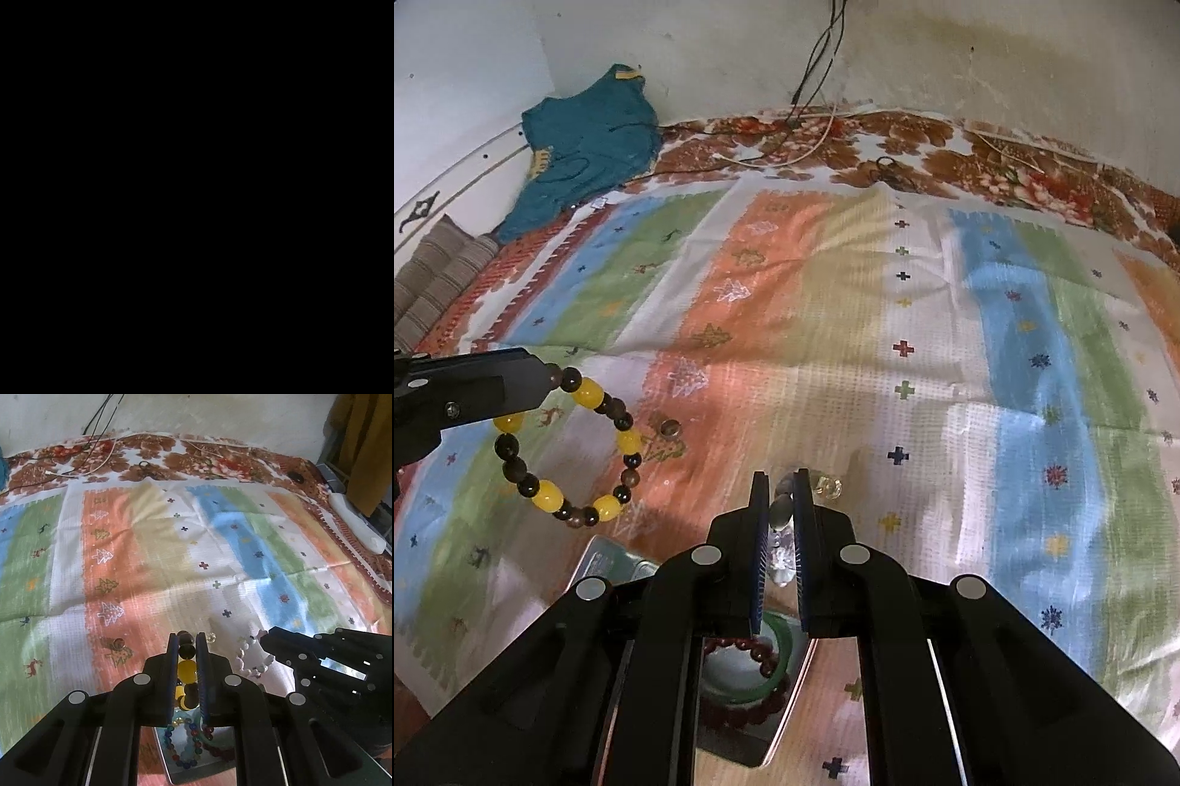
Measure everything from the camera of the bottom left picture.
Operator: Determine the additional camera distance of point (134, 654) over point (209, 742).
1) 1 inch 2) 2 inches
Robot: 2) 2 inches
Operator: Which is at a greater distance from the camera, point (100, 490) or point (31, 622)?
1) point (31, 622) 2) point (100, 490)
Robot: 2) point (100, 490)
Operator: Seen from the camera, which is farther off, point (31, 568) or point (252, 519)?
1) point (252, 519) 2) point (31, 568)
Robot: 1) point (252, 519)
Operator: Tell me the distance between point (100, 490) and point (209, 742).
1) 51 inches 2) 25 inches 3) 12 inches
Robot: 2) 25 inches
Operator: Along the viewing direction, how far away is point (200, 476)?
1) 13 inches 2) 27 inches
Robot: 2) 27 inches
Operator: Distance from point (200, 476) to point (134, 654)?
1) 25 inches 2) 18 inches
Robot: 1) 25 inches
